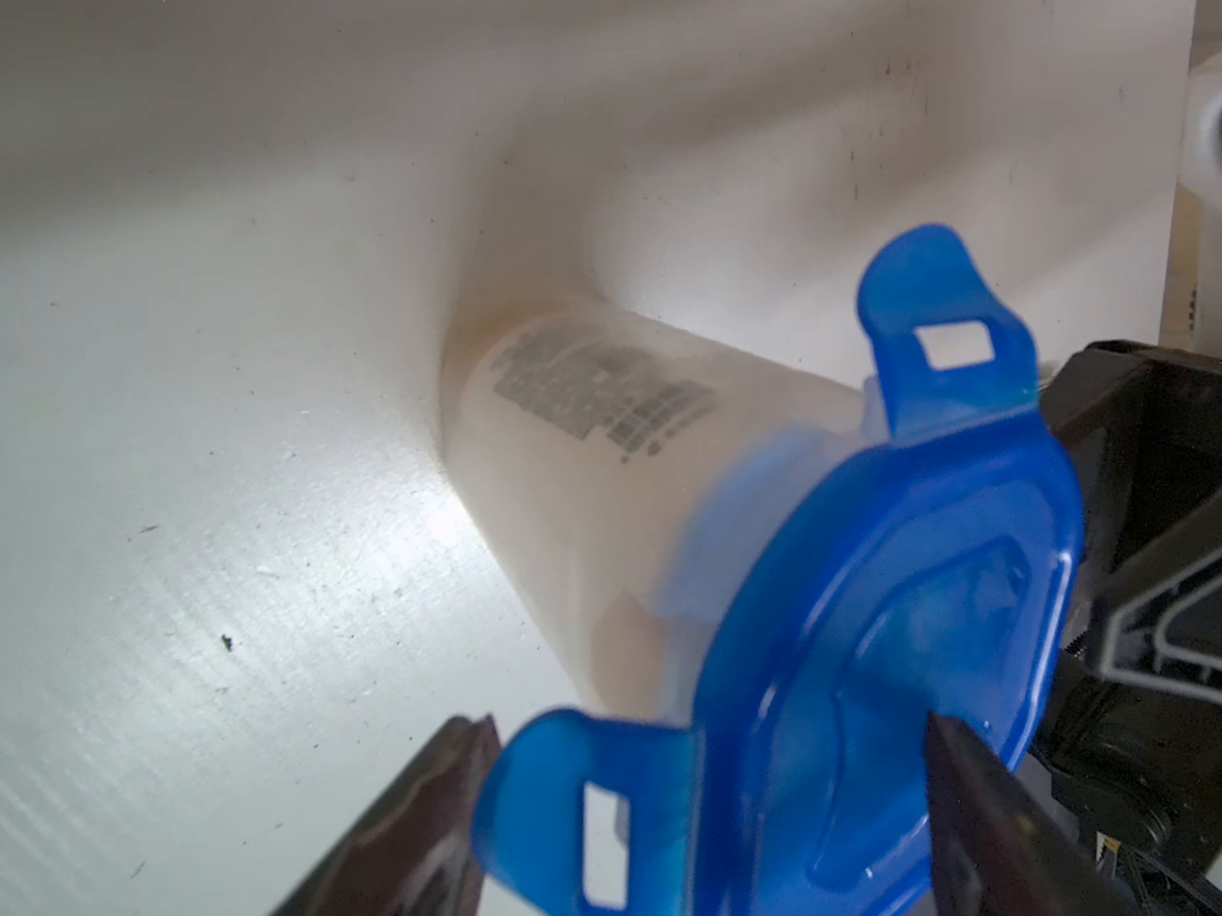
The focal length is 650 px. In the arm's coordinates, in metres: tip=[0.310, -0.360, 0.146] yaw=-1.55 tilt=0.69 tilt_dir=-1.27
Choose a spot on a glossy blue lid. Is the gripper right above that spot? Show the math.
Glossy blue lid: at (898, 604)
Where the gripper would land: (704, 748)
Error right in the picture ≈ 0.022 m
Error up in the picture ≈ 0.022 m
Picture right, in the arm's axes = (cos(yaw), sin(yaw)) = (cos(-1.55), sin(-1.55)) = (0.021, -1.000)
Picture up, in the arm's axes = (-sin(yaw), cos(yaw)) = (1.000, 0.021)
Move = error right × picture right + error up × picture up = 0.022 × (0.021, -1.000) + 0.022 × (1.000, 0.021) = (0.022, -0.022) m
Target = tip + move = (0.310, -0.360) + (0.022, -0.022) = (0.332, -0.382) m
Distance to move = √(0.022² + (-0.022)²) = 0.031 m
Lined up (within 0.02 m)? 0.031 ≥ 0.02, so no
